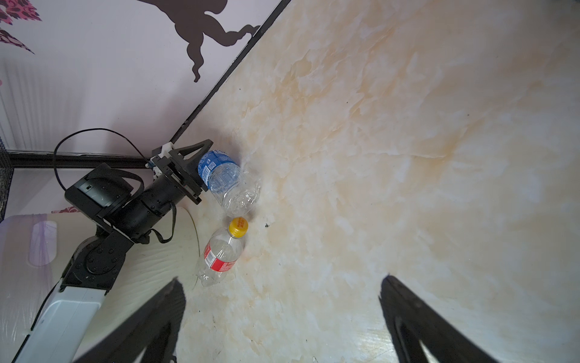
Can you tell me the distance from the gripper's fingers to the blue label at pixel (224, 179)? About 26.6 cm
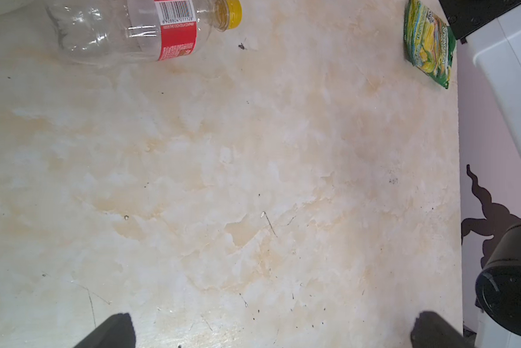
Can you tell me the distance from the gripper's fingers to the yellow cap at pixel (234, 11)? About 26.9 cm
